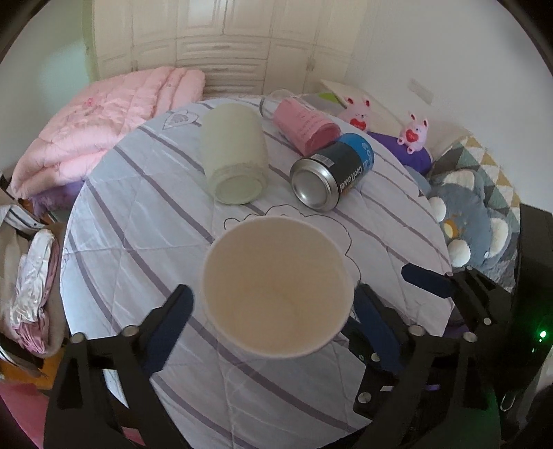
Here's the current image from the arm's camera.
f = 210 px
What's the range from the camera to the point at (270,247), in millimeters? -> 121
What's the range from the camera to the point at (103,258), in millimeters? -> 163
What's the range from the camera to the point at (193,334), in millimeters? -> 146
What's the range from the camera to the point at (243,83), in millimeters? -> 1557
